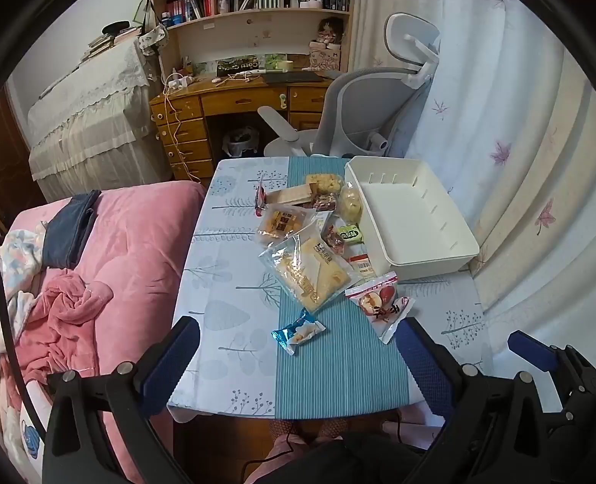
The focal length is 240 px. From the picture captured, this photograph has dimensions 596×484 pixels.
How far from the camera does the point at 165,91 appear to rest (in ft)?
3.499

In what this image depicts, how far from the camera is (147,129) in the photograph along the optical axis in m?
1.183

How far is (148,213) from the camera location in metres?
0.723

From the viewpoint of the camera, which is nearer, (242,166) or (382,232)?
(382,232)

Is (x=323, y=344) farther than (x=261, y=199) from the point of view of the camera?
No

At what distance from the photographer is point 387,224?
21.25 inches

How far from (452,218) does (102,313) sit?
99.8 cm

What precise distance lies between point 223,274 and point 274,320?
5.61 inches

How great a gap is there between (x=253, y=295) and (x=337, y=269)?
0.161 m

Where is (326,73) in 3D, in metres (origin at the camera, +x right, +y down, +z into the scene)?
(0.171, -1.020, 1.146)

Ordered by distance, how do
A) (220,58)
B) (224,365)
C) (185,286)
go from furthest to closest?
1. (220,58)
2. (185,286)
3. (224,365)

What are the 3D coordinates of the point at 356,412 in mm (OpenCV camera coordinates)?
(97, 279, 301)

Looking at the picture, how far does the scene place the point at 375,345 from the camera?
0.373 metres

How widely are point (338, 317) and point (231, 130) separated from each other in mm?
1685

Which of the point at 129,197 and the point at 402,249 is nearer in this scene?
the point at 402,249

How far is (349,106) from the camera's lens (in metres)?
0.617

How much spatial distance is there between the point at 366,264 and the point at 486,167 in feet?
1.194

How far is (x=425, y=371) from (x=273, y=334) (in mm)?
331

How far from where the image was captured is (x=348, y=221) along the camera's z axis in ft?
1.708

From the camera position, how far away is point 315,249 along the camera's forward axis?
42.8cm

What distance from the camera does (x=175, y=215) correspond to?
2.416 feet

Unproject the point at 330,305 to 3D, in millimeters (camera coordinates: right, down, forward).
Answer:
(61, 117, 419)

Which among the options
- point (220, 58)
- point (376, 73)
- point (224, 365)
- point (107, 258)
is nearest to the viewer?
point (224, 365)
